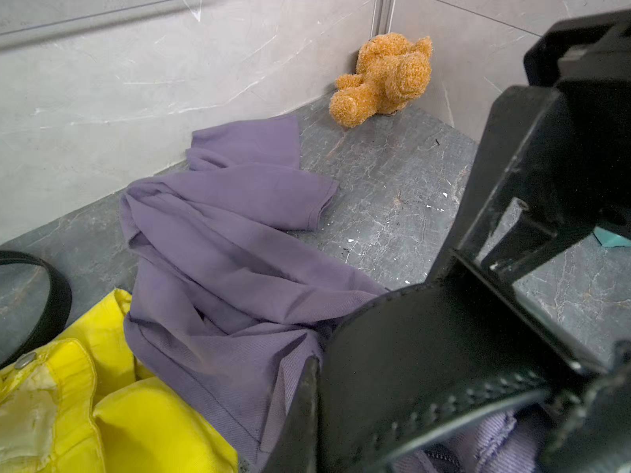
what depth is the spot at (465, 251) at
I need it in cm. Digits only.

8.4

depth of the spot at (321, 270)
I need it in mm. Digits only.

384

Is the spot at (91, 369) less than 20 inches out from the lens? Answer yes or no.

yes

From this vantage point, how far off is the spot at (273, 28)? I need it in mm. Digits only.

495

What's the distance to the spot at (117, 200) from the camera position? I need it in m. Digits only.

0.478

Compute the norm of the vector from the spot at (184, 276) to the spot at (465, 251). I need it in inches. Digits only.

14.2

